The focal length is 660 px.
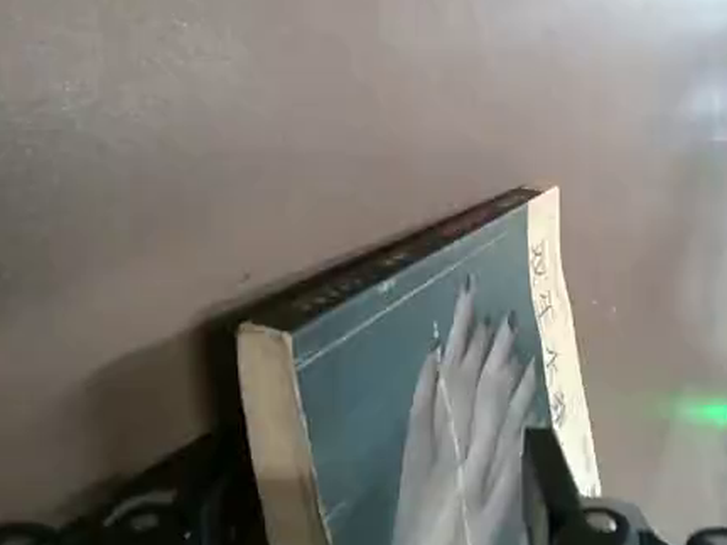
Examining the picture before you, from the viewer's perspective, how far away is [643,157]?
1.670 feet

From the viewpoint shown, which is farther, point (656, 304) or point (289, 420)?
point (656, 304)

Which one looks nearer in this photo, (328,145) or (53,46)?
(53,46)

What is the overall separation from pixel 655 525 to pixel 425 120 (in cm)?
45.9

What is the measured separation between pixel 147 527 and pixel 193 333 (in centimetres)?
5.1

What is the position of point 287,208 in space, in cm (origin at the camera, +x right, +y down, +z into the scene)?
(-2.0, -1.7, 17.5)

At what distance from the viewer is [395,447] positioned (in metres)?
0.162

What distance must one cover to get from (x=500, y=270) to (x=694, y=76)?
645 millimetres

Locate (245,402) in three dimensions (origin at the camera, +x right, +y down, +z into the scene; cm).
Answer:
(-2.3, 2.6, 13.4)

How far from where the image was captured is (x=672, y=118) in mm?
615

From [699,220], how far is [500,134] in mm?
579

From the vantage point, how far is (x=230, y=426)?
16.0 centimetres

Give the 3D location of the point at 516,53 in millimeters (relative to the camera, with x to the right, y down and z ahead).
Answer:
(72, -103, 298)

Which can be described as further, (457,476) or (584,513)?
(457,476)

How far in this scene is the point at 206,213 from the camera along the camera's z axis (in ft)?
0.503

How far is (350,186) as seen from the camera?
19.7 cm

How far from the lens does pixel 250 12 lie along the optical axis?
0.163 m

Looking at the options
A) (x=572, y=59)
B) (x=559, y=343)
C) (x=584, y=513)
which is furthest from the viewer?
(x=572, y=59)

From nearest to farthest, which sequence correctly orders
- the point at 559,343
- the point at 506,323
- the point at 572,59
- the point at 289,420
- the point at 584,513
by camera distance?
the point at 584,513 < the point at 289,420 < the point at 506,323 < the point at 559,343 < the point at 572,59

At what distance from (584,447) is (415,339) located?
7.06 inches

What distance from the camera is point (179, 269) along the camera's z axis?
0.148 meters

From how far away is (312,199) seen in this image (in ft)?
0.601

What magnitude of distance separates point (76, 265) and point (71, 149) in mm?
22
